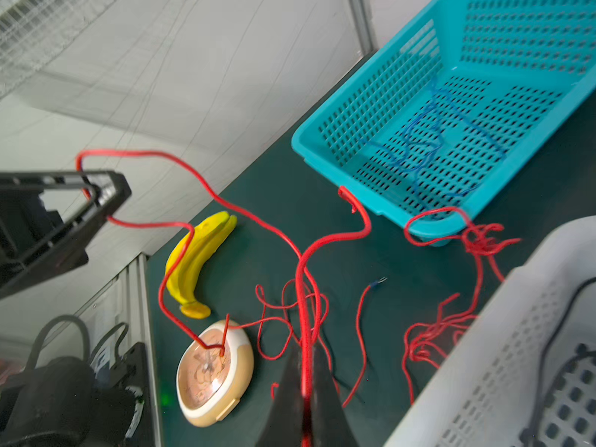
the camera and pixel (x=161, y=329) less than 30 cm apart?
no
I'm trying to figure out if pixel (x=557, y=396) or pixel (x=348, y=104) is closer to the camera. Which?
pixel (x=557, y=396)
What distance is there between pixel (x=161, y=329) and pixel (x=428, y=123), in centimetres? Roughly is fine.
56
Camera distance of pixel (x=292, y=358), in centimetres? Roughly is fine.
9
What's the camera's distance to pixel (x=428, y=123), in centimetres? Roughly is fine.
40
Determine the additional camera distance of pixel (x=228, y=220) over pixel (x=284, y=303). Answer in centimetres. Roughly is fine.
11
